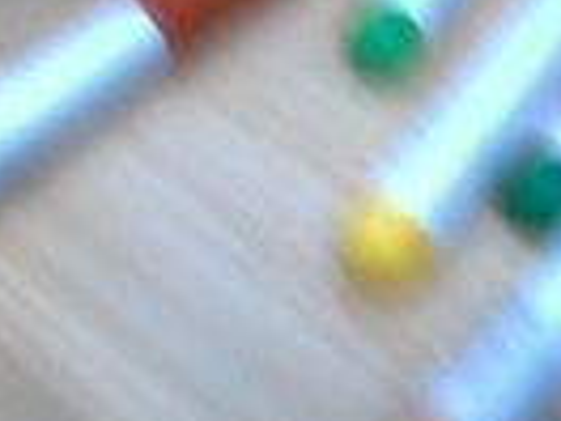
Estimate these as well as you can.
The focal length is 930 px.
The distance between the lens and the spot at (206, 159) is 17.9 cm.
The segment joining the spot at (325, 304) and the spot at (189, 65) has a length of 6.4 cm.
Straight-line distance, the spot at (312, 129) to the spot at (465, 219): 3.5 cm.
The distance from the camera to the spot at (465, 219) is 17.4 cm.
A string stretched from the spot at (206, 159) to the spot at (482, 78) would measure 5.4 cm.
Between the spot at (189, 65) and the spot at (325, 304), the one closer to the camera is the spot at (325, 304).
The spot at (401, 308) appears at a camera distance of 16.1 cm.
